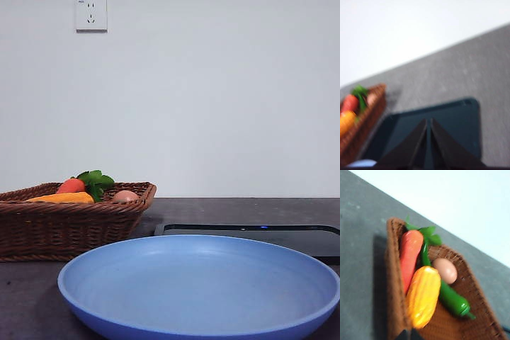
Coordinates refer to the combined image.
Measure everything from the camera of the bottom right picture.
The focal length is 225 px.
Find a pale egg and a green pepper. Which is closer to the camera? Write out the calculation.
Pale egg: at (446, 270), depth ≈ 44.8 cm
Green pepper: at (453, 300), depth ≈ 38.6 cm
Compare the depths: 38.6 < 44.8
Closer: green pepper
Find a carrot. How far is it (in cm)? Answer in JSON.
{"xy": [410, 256], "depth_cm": 36.9}
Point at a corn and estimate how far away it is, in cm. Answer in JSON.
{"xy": [422, 295], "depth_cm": 30.5}
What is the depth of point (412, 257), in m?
0.370
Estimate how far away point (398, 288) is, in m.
0.270
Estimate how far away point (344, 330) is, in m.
0.265
